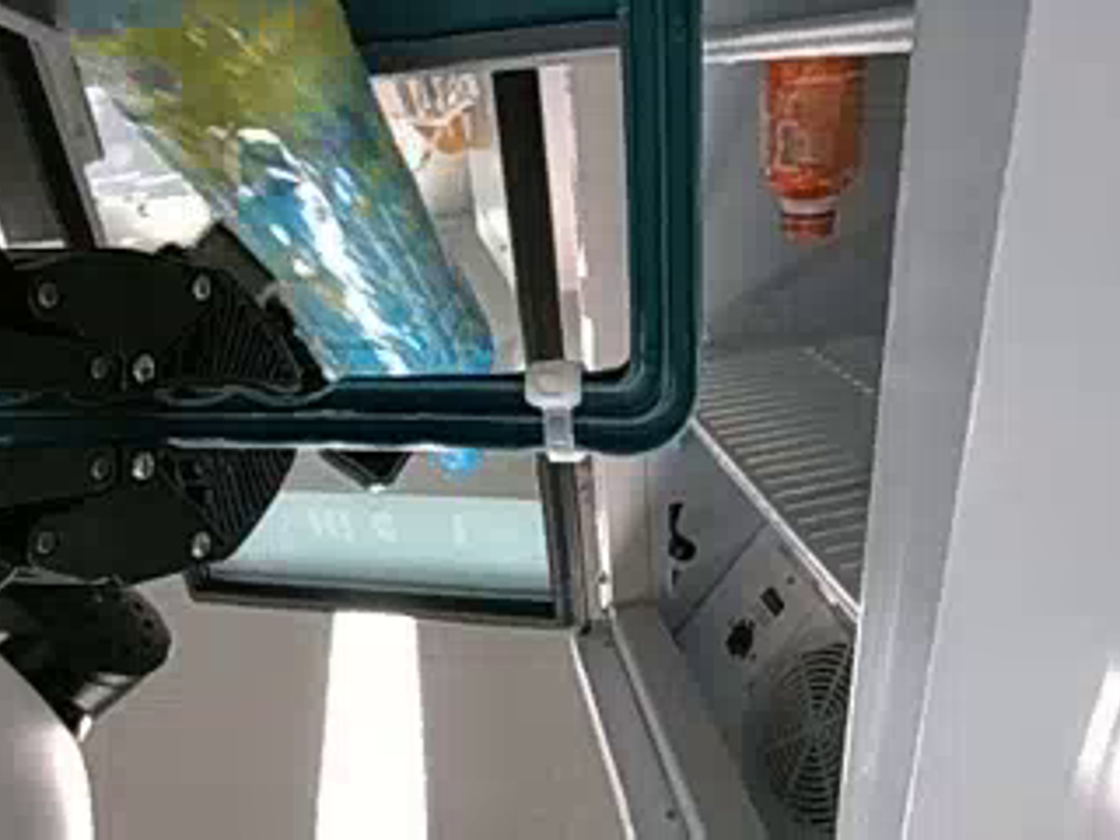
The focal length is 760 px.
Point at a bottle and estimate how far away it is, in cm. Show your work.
Position in the image: (813, 85)
Edge pixels: (764, 148), (859, 148)
Apparent size = 859 - 764 = 95 px
True size: about 6.1 cm
Distance = focal length * true size / apparent size = 760 * 6.1 / 95 = 48.8 cm
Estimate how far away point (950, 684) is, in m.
0.253
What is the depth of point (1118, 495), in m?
0.202
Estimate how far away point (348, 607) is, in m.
0.963
